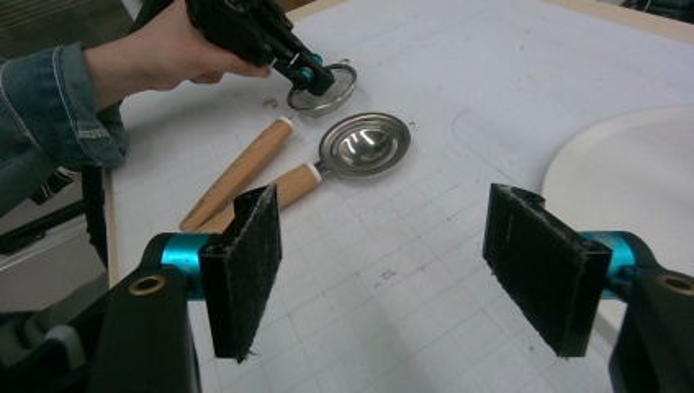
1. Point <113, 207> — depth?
309 mm
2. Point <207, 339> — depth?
210 mm
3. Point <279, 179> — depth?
261 mm
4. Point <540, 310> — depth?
81 mm
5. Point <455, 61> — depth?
361 mm
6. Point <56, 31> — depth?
2024 mm
